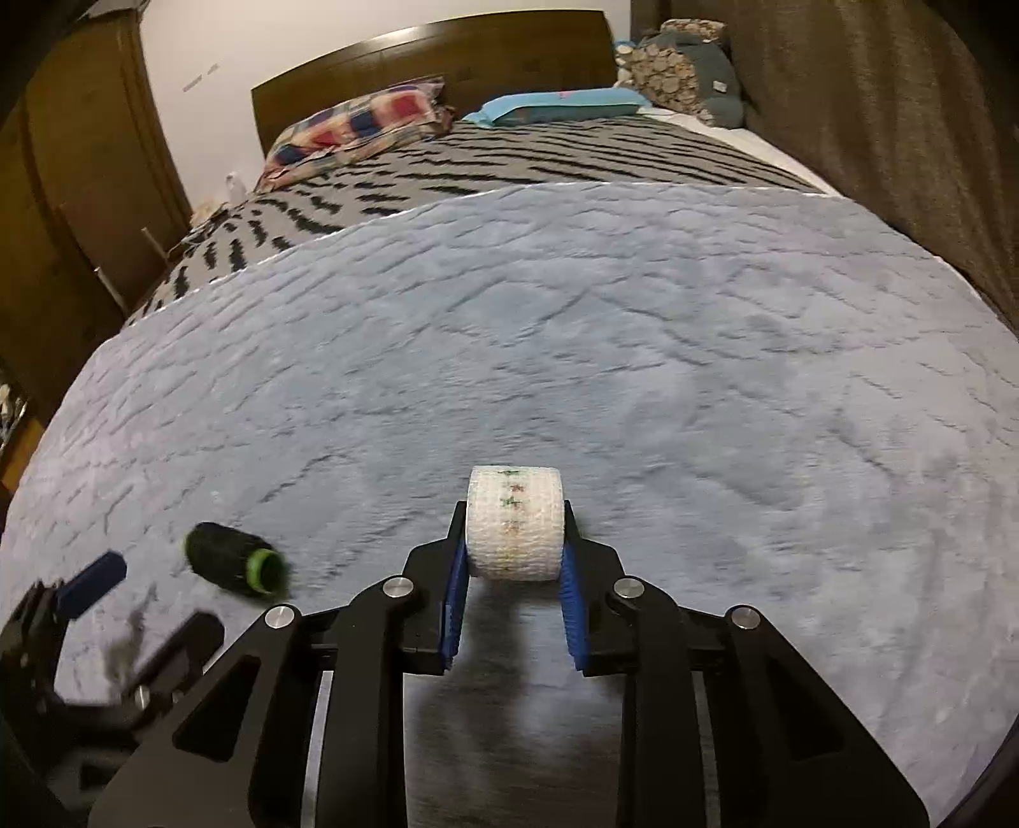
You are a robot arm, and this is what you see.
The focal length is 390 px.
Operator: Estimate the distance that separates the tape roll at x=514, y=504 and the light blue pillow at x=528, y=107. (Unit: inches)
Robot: Straight line: 48.5 in.
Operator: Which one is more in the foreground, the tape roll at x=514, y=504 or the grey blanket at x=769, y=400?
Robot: The tape roll is nearer the lens.
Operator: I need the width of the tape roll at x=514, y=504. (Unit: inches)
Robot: About 1.0 in, judging by the image.
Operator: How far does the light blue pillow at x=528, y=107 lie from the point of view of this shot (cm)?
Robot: Estimated at 89.1 cm.
